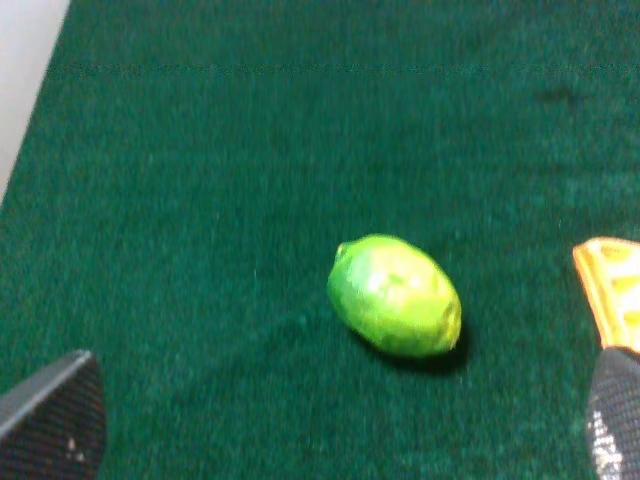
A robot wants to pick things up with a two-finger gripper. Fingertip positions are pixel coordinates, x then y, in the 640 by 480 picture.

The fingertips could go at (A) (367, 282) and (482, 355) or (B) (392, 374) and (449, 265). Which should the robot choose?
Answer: B

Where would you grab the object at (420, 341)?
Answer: [[353, 358], [427, 250]]

